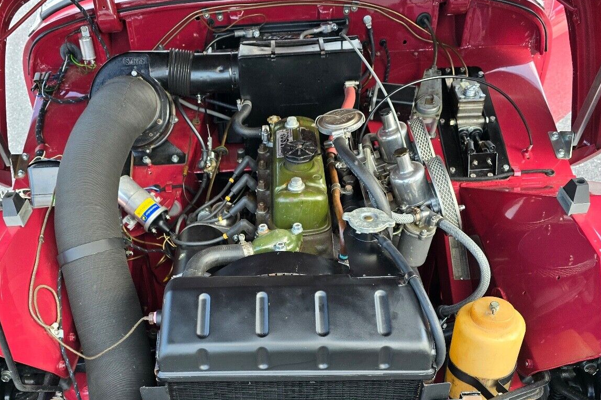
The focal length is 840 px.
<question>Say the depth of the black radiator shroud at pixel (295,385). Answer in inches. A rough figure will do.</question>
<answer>47in</answer>
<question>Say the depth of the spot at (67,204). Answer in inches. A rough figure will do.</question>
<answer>53in</answer>
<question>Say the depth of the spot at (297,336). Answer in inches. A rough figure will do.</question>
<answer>44in</answer>
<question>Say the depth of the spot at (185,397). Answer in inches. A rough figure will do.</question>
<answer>48in</answer>
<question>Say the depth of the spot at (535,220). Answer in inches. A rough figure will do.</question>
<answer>53in</answer>
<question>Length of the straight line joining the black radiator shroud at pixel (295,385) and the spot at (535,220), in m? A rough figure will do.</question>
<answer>0.49m</answer>
